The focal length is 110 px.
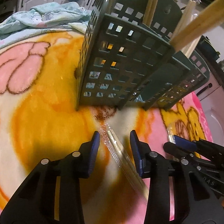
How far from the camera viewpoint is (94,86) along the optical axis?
9.9 centimetres

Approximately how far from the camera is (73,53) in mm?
163

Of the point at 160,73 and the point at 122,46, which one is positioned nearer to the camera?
the point at 122,46

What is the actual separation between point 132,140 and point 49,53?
0.193 meters

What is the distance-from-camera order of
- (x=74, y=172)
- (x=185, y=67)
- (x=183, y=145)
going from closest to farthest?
1. (x=74, y=172)
2. (x=185, y=67)
3. (x=183, y=145)

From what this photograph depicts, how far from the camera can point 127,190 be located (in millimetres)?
100

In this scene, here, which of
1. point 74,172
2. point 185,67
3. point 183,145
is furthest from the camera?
point 183,145

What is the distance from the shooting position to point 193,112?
0.253 m

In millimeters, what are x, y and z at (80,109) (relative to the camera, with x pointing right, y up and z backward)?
(-38, 3, -125)

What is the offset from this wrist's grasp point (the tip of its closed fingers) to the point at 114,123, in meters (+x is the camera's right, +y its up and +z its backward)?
(0.002, 0.017, -0.003)

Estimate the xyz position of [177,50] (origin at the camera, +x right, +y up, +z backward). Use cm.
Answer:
(5.3, 5.0, -6.4)

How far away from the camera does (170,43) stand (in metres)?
0.062

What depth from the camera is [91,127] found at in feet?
0.396

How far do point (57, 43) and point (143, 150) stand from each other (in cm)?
23.1

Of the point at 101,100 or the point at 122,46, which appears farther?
the point at 101,100

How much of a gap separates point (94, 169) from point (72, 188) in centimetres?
5.6

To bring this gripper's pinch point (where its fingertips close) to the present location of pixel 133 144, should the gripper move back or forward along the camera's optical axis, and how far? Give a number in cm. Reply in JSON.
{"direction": "back", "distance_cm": 2.8}

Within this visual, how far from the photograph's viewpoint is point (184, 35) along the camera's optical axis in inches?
1.84

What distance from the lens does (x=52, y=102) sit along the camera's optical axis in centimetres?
11.4

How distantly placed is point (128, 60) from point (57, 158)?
0.112 metres

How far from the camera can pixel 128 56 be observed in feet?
0.234

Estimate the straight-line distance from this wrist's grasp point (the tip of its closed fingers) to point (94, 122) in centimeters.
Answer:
3.0

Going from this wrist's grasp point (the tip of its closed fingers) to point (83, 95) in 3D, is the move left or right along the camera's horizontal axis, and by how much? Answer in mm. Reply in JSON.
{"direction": "left", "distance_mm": 31}

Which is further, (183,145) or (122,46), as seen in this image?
(183,145)

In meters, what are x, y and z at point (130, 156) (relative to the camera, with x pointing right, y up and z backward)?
(0.022, -0.054, -0.121)

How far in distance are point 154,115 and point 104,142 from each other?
101mm

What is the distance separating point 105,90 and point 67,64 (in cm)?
9.4
